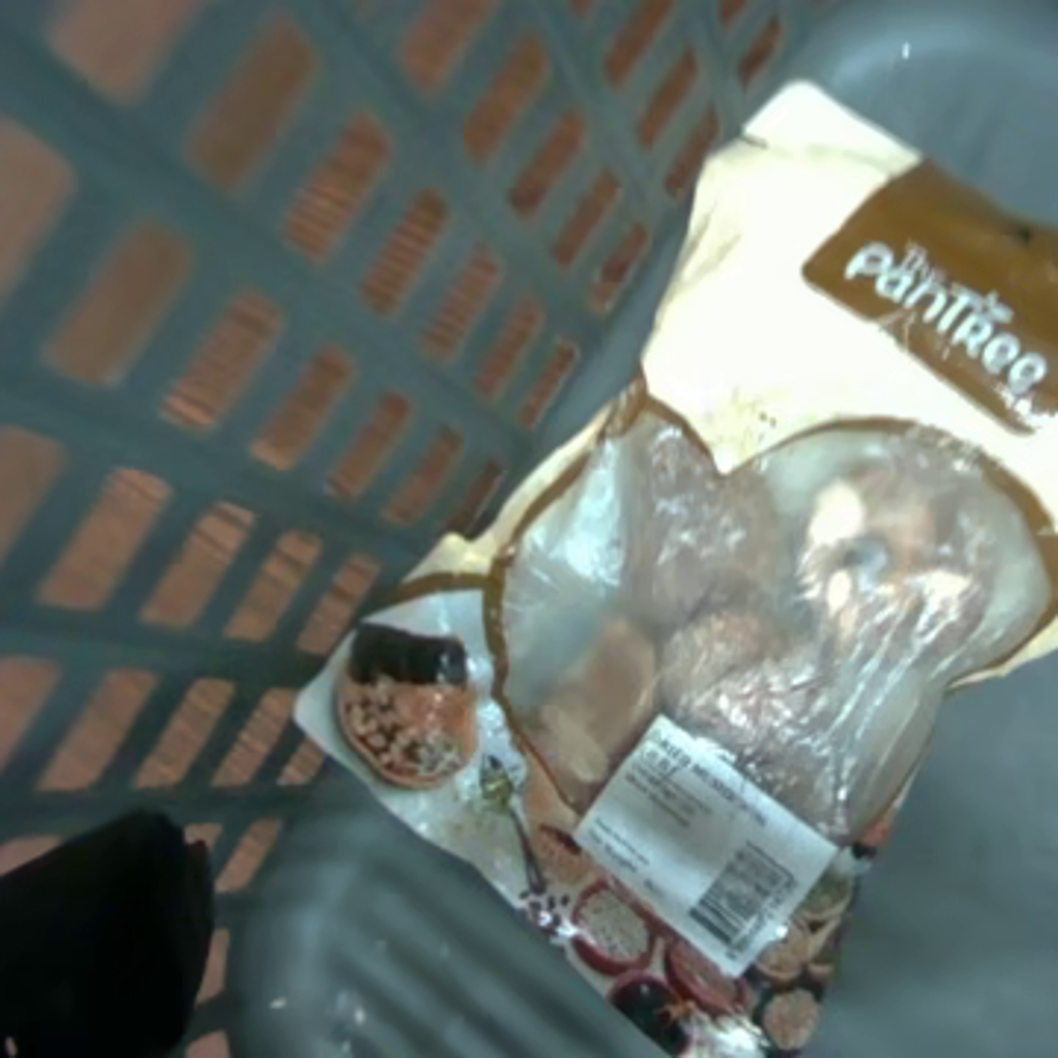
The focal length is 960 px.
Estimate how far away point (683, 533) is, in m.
0.229
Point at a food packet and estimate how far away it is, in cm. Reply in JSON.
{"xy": [941, 421], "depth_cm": 22.4}
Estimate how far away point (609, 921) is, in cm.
22.3
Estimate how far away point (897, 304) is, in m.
0.229
